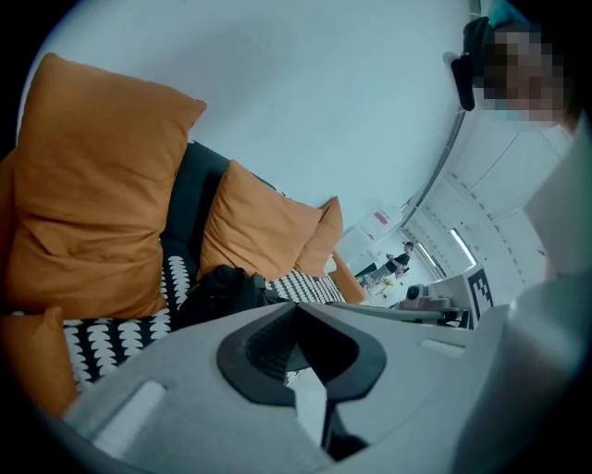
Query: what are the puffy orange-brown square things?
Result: They're cushions.
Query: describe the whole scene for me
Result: It's a wide-angle indoor view, tilted, with the gray and black gripper filling the bottom of the frame. On the left are orange-brown cushions on a seat with a black and white patterned cover, with a dark bundle lying on it. A person with a blurred face is at the upper right, and a bright room with ceiling lights stretches away behind.
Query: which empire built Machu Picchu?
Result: The Inca Empire built it in the 15th century.
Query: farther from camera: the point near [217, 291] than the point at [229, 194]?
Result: No
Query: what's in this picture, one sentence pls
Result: A tilted fisheye view past a gripper, showing a couch with cushions against a pale wall and part of a person at the upper right.
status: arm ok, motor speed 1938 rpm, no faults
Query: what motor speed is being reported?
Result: 1938 rpm
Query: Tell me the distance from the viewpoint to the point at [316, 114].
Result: It's roughly 0.408 m from the lens.
